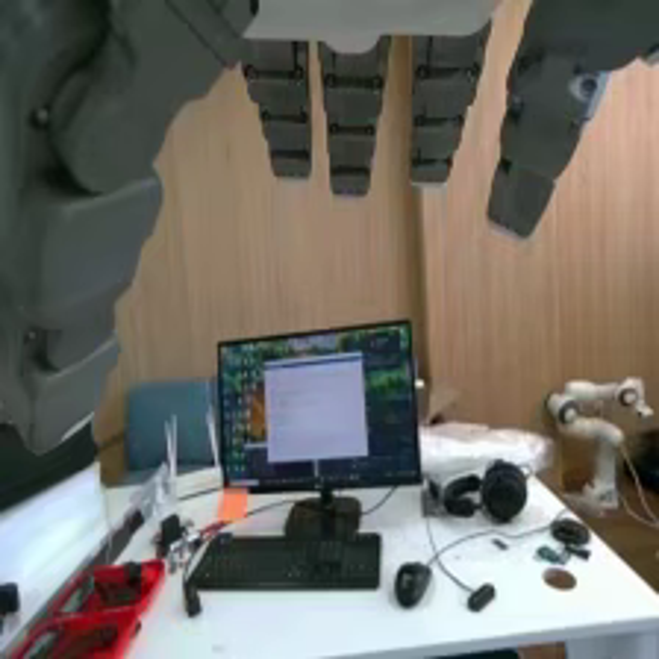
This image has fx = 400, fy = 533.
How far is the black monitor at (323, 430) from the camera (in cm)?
111.0
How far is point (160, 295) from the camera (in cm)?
290.3
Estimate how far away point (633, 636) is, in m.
0.728
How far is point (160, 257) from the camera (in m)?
2.894
